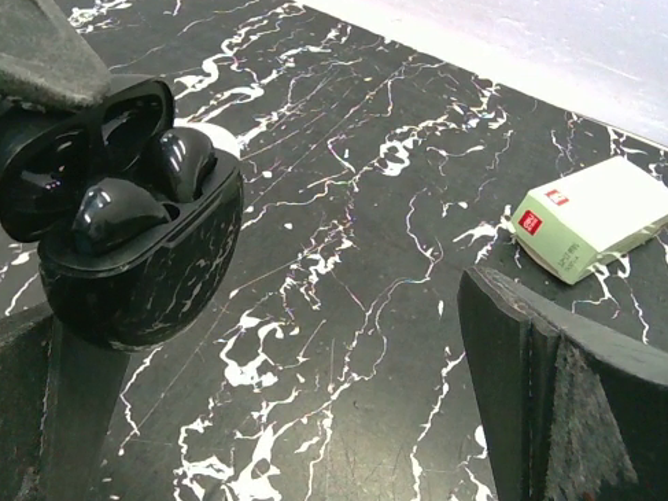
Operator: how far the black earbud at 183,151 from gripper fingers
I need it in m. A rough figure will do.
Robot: 0.06 meters.
